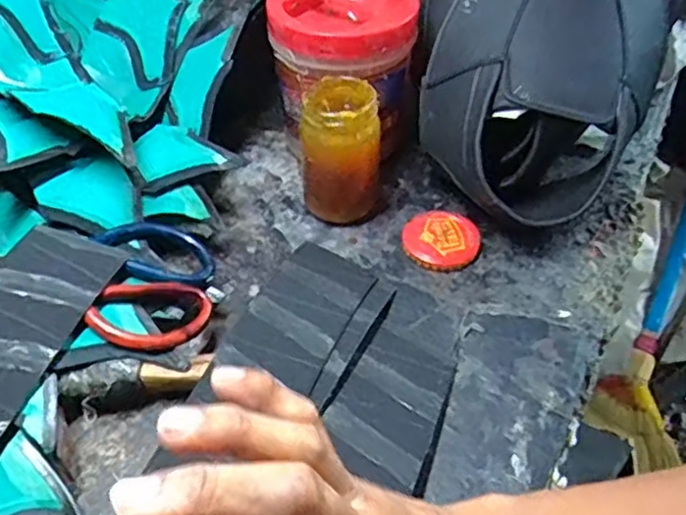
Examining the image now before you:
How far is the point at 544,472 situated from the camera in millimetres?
422

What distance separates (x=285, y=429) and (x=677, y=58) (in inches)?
26.37

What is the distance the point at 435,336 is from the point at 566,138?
256 millimetres

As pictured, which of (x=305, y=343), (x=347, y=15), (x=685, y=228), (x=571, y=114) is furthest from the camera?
(x=685, y=228)

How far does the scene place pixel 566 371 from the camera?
0.468 metres

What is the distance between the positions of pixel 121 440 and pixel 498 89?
14.08 inches

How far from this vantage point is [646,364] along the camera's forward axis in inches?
48.13

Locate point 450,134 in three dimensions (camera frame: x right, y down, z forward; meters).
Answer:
(0.083, -0.094, 0.529)

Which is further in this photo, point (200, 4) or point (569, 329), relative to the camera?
point (200, 4)

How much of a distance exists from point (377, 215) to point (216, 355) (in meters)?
0.196

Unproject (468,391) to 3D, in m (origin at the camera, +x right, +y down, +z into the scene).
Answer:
(0.081, 0.086, 0.456)

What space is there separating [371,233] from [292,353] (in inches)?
6.01

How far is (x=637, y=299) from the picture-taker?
1.256 metres

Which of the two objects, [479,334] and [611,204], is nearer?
[479,334]

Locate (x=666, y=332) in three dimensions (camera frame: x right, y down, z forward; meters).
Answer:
(0.563, 0.128, 1.243)

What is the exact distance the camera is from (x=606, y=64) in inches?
20.11

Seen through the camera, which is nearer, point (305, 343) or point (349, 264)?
point (305, 343)

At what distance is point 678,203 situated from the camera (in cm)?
139.5

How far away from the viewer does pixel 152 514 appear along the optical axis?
19.0 cm

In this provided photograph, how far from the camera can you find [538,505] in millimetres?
297

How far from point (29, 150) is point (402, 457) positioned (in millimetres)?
325

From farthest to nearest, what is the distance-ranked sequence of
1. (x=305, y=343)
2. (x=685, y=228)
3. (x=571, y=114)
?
(x=685, y=228)
(x=571, y=114)
(x=305, y=343)

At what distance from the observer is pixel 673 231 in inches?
54.68
